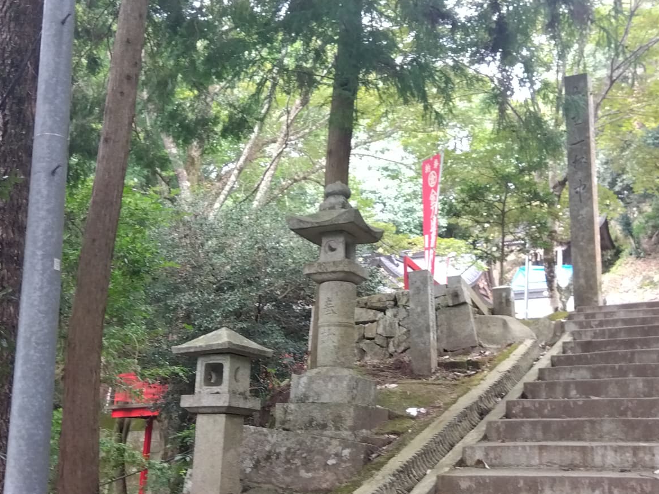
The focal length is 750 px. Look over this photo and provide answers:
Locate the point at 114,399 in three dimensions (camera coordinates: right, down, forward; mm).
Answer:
(-3197, 2289, 11533)

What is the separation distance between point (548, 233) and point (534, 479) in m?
7.16

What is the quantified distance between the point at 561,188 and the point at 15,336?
36.5 ft

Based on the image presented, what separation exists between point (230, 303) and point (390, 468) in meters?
5.15

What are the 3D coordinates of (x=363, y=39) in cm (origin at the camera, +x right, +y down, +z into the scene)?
(34, -202, 731)

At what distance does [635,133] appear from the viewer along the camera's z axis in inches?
626

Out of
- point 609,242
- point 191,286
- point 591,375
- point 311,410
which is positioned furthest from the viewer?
point 609,242

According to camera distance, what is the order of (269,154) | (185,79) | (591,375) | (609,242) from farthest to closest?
(609,242)
(269,154)
(185,79)
(591,375)

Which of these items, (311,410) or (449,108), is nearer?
(311,410)

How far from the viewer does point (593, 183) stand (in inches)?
420

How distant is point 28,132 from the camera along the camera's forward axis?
7.41m

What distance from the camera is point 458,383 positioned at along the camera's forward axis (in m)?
7.15

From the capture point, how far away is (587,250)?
10.5m

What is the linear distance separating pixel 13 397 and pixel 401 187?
19689 mm

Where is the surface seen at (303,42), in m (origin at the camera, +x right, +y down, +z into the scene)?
(-0.26, -2.13, 7.93)

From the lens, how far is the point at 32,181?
16.6 ft

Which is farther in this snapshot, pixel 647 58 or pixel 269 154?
pixel 269 154

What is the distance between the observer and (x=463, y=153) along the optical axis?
42.3 ft

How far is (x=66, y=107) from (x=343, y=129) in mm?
2937

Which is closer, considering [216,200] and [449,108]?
[449,108]

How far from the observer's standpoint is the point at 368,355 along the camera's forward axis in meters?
9.39

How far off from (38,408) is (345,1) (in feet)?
14.8

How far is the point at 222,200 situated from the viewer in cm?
1419
